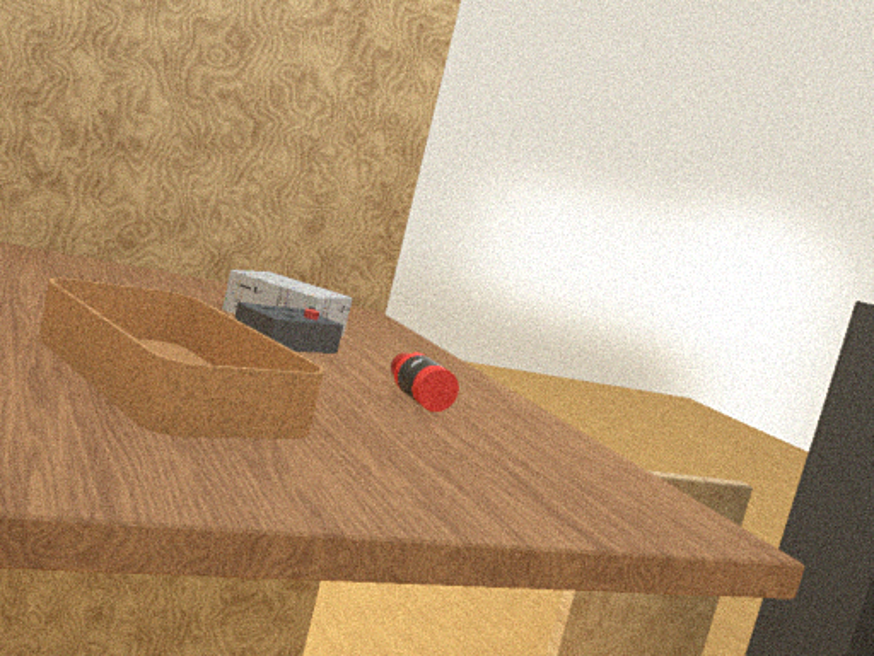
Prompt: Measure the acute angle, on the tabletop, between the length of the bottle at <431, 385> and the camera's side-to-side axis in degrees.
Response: About 65°

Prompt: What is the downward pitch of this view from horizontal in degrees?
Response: About 8°

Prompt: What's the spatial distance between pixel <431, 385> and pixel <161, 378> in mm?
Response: About 324 millimeters

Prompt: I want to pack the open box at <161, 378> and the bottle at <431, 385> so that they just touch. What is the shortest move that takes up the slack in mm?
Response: About 166 millimeters

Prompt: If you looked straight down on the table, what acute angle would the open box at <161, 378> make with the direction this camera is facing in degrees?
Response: About 42°

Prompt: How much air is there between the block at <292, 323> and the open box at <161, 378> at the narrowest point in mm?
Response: About 117 millimeters

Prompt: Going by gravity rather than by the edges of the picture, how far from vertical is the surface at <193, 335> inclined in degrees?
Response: About 0°

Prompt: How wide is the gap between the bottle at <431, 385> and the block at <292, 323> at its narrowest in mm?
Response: About 115 millimeters

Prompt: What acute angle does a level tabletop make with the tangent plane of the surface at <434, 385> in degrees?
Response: About 90°

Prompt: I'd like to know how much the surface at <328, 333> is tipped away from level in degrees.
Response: About 89°

